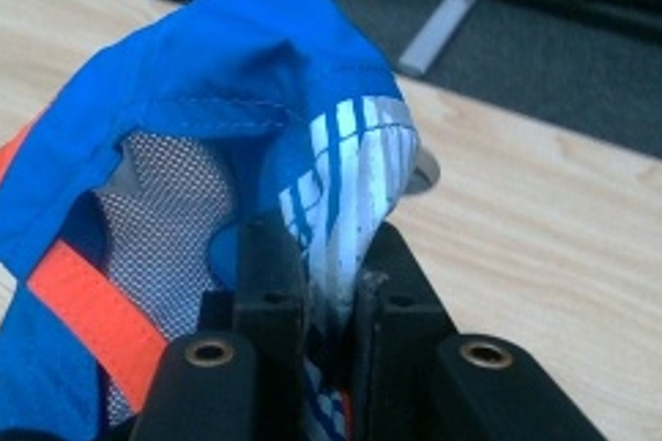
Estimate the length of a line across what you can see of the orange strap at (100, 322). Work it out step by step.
True size ≈ 1.2 cm
Edge pixels: (80, 341), (129, 298)
Size in pixels = √((129 − 80)² + (341 − 298)²) = 65 px
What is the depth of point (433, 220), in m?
0.336
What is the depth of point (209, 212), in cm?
11.0
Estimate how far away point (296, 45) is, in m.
0.094
